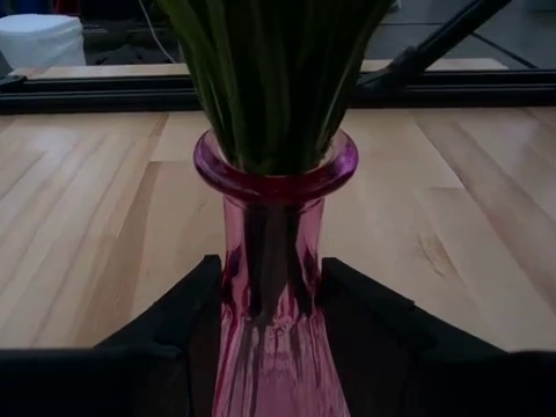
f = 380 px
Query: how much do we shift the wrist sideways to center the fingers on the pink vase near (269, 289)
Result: left: 4 mm
